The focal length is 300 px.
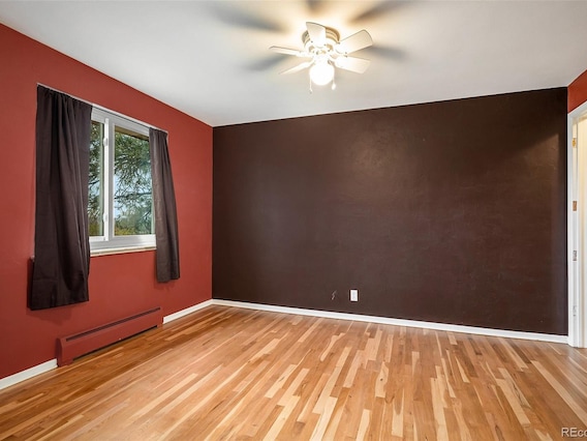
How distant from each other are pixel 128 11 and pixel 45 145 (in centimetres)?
127

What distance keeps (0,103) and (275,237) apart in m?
2.96

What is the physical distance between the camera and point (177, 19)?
2.09 m

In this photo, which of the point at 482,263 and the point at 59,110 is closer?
the point at 59,110

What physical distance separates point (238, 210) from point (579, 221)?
3.93 m

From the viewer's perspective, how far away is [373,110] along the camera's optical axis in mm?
3745

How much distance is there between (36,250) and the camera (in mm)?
2398

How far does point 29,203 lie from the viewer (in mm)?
2381

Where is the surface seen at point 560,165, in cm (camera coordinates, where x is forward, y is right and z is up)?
(306, 277, 57)

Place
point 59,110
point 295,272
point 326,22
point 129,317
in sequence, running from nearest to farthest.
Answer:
1. point 326,22
2. point 59,110
3. point 129,317
4. point 295,272

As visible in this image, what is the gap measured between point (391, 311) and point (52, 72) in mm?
4108

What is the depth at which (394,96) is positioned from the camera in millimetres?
3384

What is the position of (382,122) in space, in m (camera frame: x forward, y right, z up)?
(3.71, 1.11, 1.21)

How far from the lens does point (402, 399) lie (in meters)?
2.07

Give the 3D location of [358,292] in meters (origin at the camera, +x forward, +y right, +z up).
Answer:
(3.79, 0.82, -0.91)

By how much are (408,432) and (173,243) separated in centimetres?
304

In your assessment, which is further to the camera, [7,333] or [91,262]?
[91,262]

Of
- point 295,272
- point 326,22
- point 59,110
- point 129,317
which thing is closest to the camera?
point 326,22

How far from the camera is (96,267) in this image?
2.89 m

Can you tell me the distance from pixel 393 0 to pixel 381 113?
1893 mm

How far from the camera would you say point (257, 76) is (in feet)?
9.57

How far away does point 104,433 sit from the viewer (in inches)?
68.8

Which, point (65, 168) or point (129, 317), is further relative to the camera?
point (129, 317)
